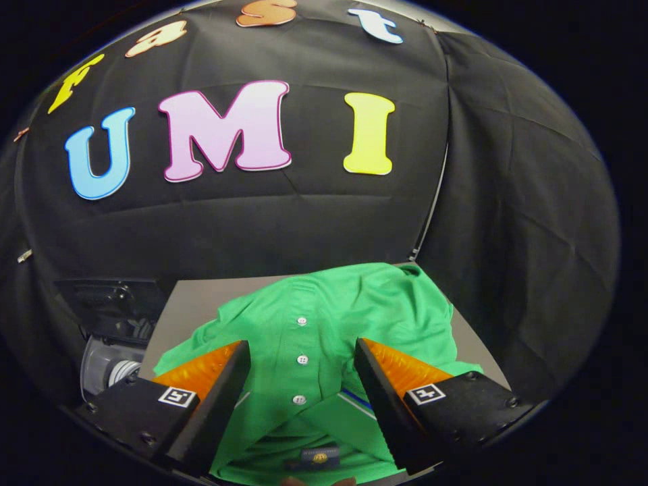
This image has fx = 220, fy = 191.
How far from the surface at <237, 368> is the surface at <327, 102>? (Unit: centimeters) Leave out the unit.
64.6
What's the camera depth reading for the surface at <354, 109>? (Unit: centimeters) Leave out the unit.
50.4
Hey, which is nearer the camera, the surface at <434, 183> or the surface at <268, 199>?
surface at <268, 199>
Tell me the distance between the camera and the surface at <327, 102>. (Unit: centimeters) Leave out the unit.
48.1
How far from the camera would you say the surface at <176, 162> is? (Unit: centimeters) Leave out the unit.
45.7
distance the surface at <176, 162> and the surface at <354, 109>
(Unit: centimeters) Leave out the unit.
51.1
